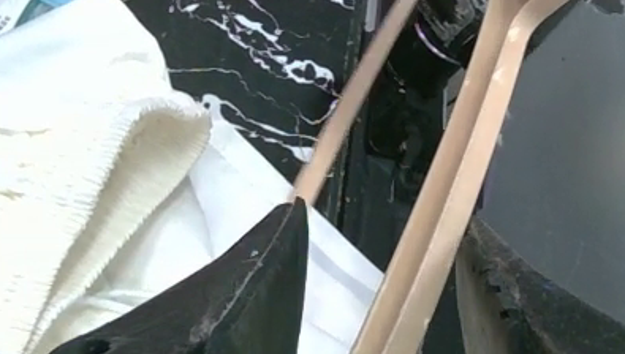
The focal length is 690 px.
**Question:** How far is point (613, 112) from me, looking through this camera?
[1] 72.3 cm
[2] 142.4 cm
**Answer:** [1] 72.3 cm

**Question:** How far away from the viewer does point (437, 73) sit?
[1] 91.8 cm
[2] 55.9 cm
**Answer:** [2] 55.9 cm

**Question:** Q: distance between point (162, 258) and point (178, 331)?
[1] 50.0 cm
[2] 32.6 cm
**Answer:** [2] 32.6 cm

